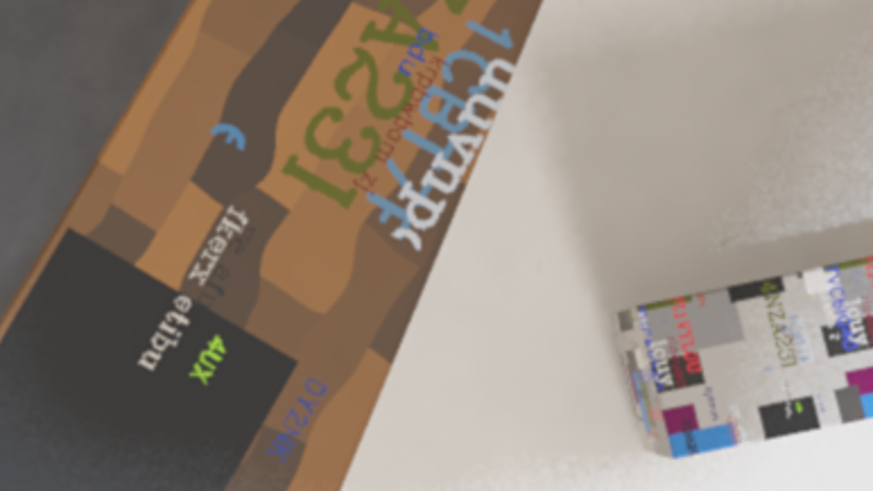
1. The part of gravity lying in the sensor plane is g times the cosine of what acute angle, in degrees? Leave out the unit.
84
